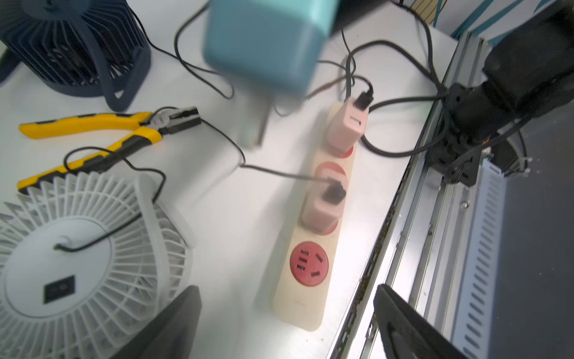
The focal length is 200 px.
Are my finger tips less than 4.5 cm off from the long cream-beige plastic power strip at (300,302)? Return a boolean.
False
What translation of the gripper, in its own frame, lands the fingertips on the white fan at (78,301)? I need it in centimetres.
Left by 12.9 cm, down by 3.1 cm and forward by 1.6 cm
